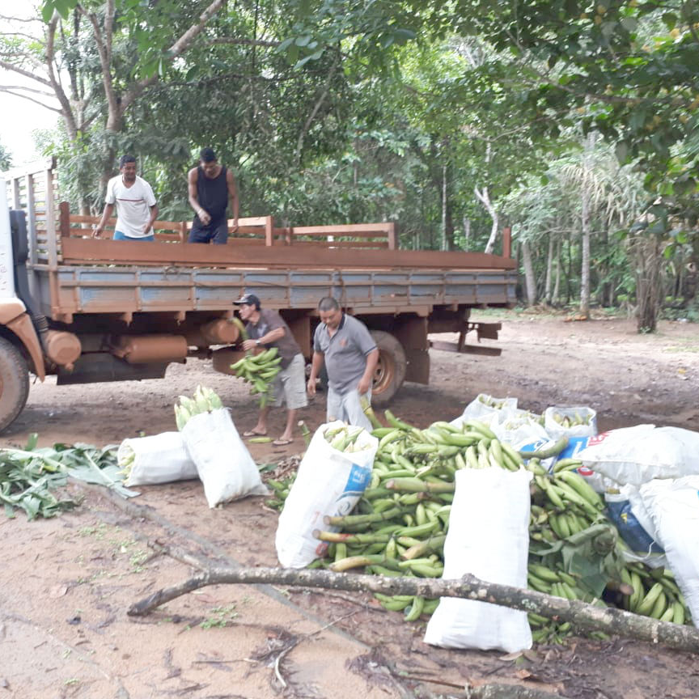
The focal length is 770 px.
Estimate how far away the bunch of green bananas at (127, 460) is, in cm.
593.4
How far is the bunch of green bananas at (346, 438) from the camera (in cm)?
445.3
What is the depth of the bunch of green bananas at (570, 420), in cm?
552.0
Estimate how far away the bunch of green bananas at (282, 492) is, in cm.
546.5
